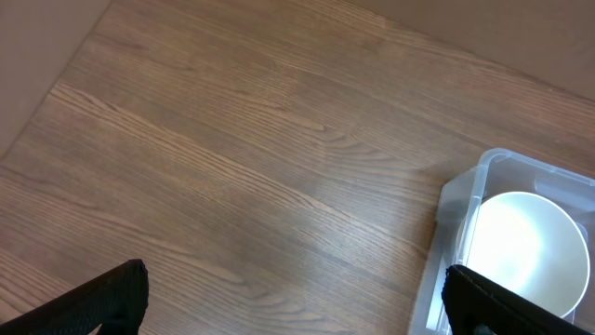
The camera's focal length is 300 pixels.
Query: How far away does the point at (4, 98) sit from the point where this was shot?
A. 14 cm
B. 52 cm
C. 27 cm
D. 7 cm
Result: B. 52 cm
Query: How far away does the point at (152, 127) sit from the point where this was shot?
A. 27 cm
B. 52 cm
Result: B. 52 cm
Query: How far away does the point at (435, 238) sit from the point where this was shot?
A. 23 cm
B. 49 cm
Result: B. 49 cm
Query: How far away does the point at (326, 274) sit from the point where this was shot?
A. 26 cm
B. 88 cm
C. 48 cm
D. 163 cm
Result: C. 48 cm
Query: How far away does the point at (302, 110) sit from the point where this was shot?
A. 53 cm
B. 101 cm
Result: A. 53 cm
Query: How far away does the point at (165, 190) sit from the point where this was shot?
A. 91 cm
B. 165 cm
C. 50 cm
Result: C. 50 cm
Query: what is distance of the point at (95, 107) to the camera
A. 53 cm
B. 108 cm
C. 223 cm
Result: A. 53 cm
